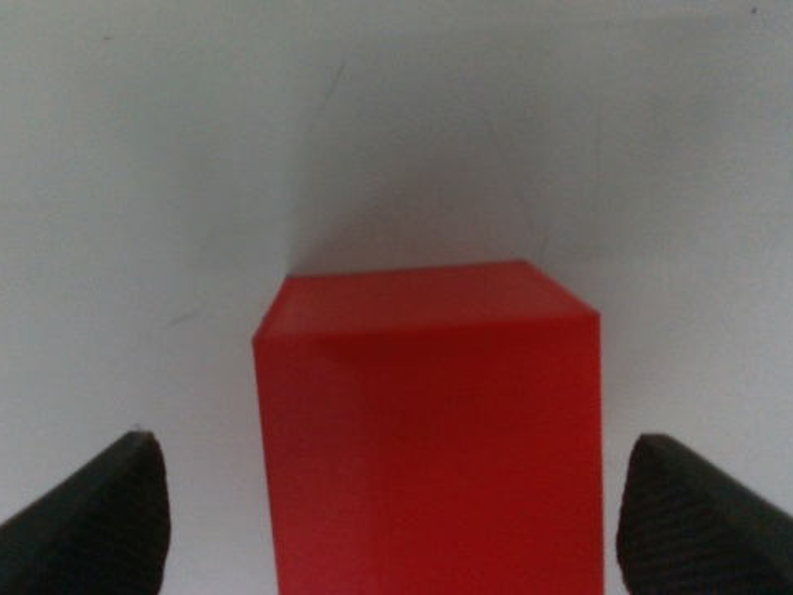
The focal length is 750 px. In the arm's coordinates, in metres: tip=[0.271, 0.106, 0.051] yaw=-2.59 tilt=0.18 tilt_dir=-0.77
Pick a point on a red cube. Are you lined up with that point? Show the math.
Red cube: pixel (427, 420)
Where the gripper would land: (393, 495)
Error right in the picture ≈ 0.005 m
Error up in the picture ≈ 0.013 m
Picture right, in the arm's axes = (cos(yaw), sin(yaw)) = (cos(-2.59), sin(-2.59)) = (-0.852, -0.524)
Picture up, in the arm's axes = (-sin(yaw), cos(yaw)) = (0.524, -0.852)
Move = error right × picture right + error up × picture up = 0.005 × (-0.852, -0.524) + 0.013 × (0.524, -0.852) = (0.003, -0.014) m
Goal = tip + move = (0.271, 0.106) + (0.003, -0.014) = (0.274, 0.092) m
Length of the move = √(0.003² + (-0.014)²) = 0.014 m
Lined up (within 0.02 m)? 0.014 < 0.02, so yes
